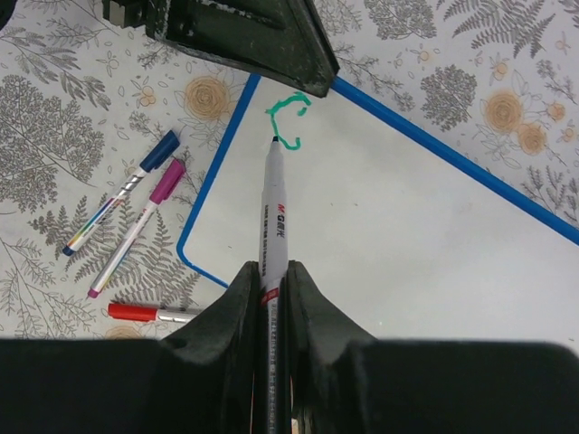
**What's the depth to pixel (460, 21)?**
38.2 cm

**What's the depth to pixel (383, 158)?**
21.3 cm

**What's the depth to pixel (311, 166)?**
23.0 cm

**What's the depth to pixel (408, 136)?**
19.8 cm

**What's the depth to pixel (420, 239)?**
25.3 cm

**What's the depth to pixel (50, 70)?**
32.8 cm

